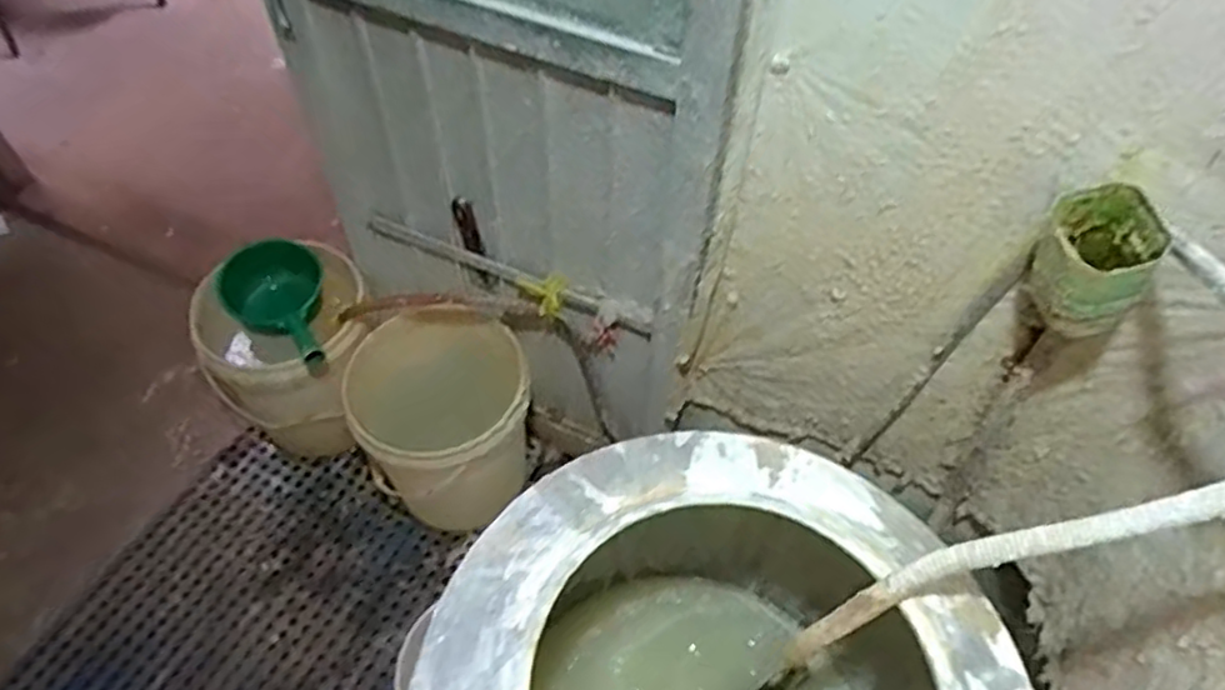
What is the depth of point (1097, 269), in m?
0.70
